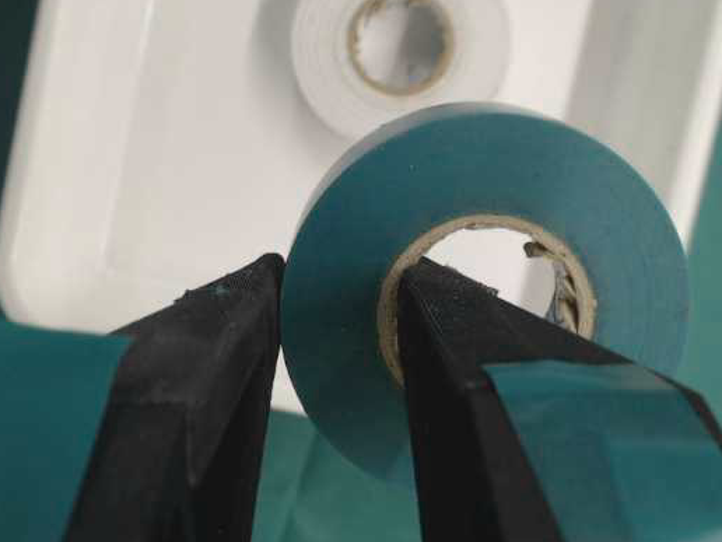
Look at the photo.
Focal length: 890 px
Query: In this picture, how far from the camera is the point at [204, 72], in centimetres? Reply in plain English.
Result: Relative to the camera, the point at [204, 72] sits at a depth of 33.3 centimetres.
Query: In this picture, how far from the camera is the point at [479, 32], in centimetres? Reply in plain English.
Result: Relative to the camera, the point at [479, 32] sits at a depth of 31.0 centimetres.
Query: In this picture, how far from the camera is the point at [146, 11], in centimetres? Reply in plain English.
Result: Relative to the camera, the point at [146, 11] sits at a depth of 32.9 centimetres.
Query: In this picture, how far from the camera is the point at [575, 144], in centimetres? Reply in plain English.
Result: Relative to the camera, the point at [575, 144] sits at a depth of 12.0 centimetres.
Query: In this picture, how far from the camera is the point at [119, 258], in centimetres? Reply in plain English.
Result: Relative to the camera, the point at [119, 258] sits at a depth of 34.1 centimetres.
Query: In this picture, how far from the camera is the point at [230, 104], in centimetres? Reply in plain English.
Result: Relative to the camera, the point at [230, 104] sits at a depth of 33.4 centimetres.
